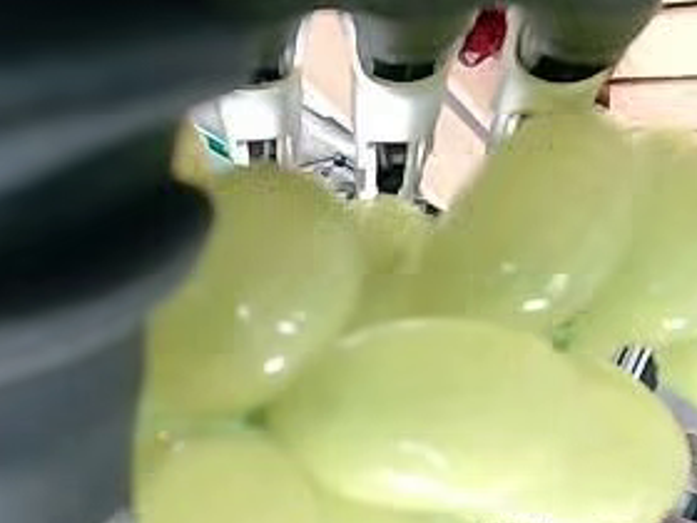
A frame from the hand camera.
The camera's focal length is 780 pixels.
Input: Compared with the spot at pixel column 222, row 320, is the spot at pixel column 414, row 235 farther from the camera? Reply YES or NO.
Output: YES
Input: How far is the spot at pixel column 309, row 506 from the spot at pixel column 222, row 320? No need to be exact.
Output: 1in
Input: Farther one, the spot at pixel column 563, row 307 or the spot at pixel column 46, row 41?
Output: the spot at pixel column 563, row 307
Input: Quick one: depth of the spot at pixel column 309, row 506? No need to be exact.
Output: 3in
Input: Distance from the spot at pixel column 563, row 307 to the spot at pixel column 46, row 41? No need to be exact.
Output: 3in
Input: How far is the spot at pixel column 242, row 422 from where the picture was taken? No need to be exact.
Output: 3in
